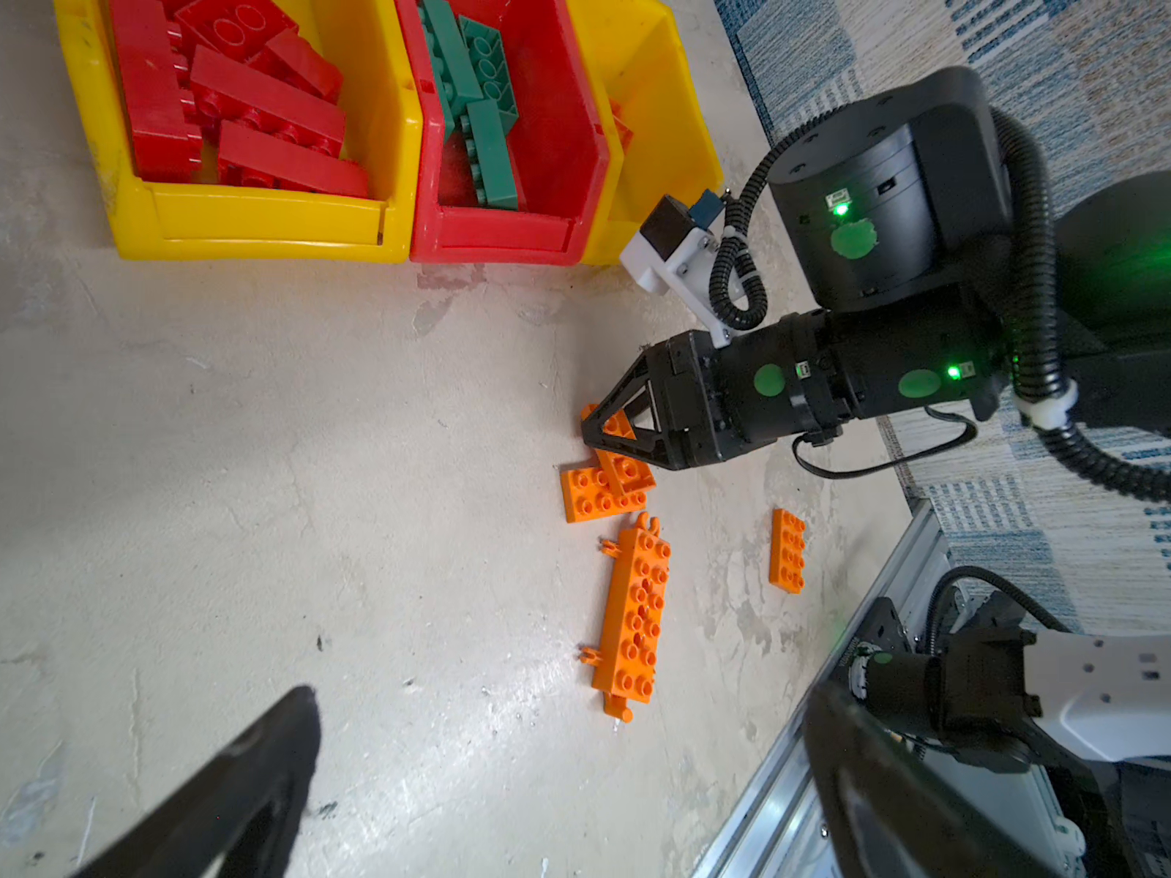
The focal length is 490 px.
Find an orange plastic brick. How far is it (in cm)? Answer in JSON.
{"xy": [786, 553], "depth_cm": 43.1}
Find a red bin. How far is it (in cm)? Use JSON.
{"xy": [556, 141], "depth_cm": 32.1}
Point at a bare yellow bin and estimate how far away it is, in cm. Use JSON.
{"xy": [171, 221], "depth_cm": 19.8}
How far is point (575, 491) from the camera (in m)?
0.322
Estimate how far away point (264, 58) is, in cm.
24.3
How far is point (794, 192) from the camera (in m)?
0.188
